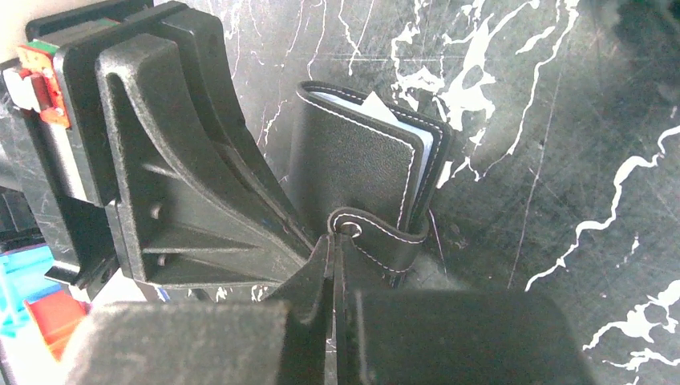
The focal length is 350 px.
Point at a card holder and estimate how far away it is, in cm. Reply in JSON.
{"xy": [366, 160], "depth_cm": 13.7}
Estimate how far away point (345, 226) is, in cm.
14.7
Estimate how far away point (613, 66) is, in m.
0.103
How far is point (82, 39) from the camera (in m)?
0.084
